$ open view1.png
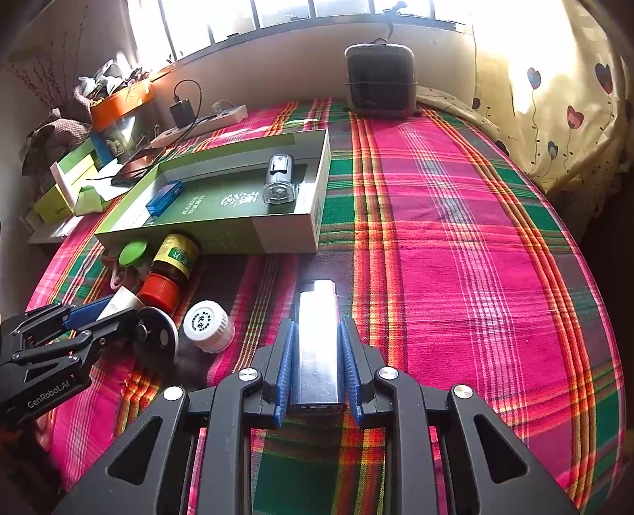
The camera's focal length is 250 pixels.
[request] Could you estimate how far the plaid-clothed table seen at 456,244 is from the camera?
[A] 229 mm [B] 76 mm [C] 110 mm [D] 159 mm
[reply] [D]
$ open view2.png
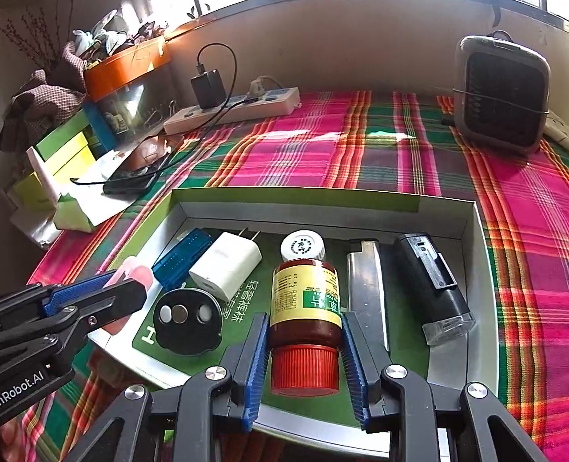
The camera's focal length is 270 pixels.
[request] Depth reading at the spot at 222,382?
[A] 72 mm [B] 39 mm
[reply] [A]
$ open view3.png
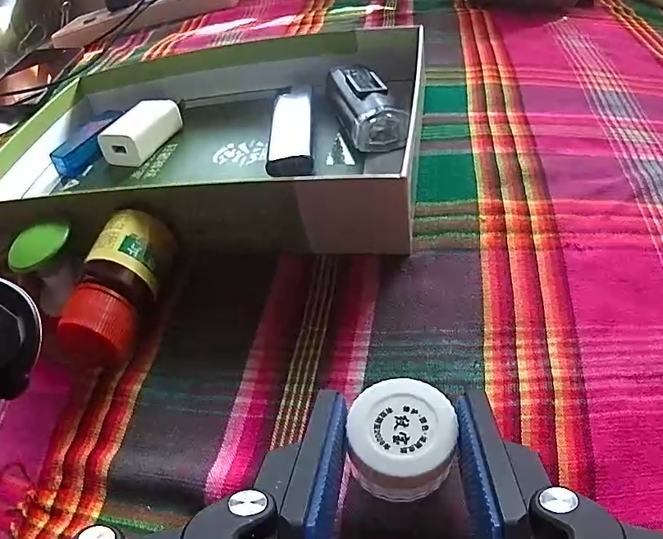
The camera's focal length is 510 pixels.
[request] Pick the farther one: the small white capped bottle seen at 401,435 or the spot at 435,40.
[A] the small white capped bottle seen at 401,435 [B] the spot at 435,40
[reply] [B]
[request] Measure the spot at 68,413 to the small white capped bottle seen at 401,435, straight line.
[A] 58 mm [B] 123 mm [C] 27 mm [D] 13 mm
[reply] [B]
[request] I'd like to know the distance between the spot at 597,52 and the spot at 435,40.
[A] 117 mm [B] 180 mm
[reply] [A]
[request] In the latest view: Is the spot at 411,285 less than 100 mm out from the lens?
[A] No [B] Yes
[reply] [A]
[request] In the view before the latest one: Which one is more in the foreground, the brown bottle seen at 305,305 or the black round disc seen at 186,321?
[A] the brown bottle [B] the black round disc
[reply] [A]
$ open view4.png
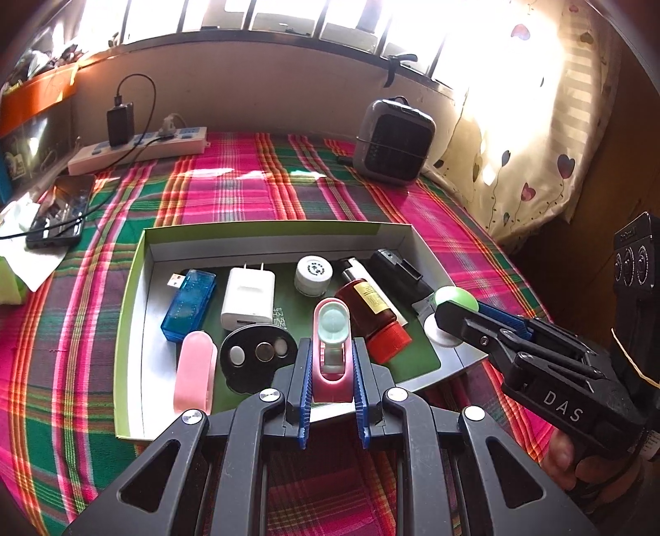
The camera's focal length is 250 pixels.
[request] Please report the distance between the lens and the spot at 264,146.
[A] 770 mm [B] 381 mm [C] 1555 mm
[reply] [B]
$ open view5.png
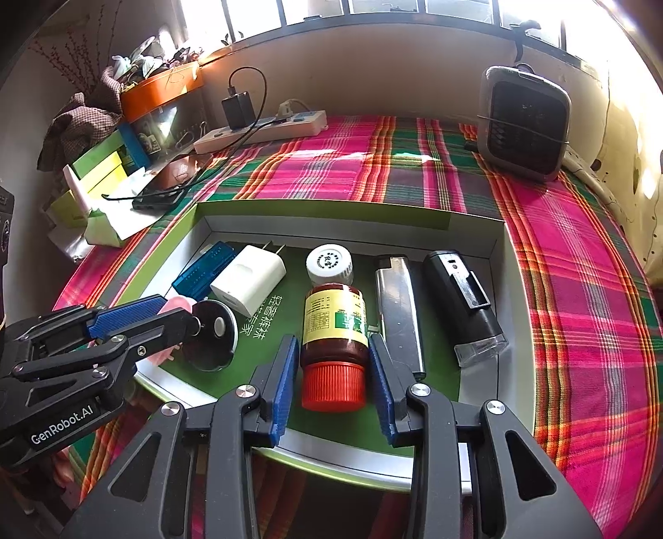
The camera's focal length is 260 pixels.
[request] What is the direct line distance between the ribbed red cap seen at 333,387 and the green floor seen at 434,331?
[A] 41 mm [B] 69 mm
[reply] [B]
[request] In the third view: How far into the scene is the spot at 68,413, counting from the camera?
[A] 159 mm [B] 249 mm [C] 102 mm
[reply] [A]
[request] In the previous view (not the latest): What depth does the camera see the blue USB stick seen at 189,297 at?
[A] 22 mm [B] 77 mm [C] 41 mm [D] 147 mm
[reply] [D]
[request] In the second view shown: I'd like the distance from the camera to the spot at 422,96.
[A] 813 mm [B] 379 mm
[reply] [B]
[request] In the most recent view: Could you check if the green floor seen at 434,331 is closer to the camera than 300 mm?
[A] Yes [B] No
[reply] [A]
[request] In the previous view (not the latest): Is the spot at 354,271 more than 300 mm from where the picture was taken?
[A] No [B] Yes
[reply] [A]
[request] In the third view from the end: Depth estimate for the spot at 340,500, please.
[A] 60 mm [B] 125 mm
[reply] [B]
